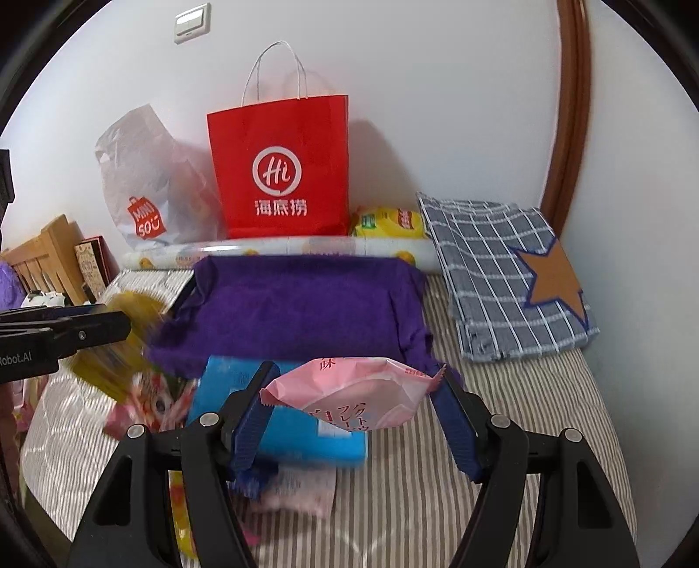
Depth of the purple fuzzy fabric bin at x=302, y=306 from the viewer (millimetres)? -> Along the camera's viewing axis, the purple fuzzy fabric bin at x=302, y=306 is 368 millimetres out.
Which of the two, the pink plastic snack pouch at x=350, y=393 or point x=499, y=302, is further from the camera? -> Measured from the camera, the farther of the pink plastic snack pouch at x=350, y=393 and point x=499, y=302 is point x=499, y=302.
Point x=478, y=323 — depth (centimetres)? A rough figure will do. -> Measured from the camera, point x=478, y=323 is 30 centimetres away.
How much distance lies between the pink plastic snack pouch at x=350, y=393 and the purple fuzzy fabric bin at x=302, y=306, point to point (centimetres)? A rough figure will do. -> As the crow flies, the pink plastic snack pouch at x=350, y=393 to the purple fuzzy fabric bin at x=302, y=306 is 29 centimetres.
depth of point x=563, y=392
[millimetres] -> Seen from the camera, point x=563, y=392 lies at a depth of 261 millimetres.
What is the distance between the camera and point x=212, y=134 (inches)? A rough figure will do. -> Point x=212, y=134 is at a depth of 13 inches.
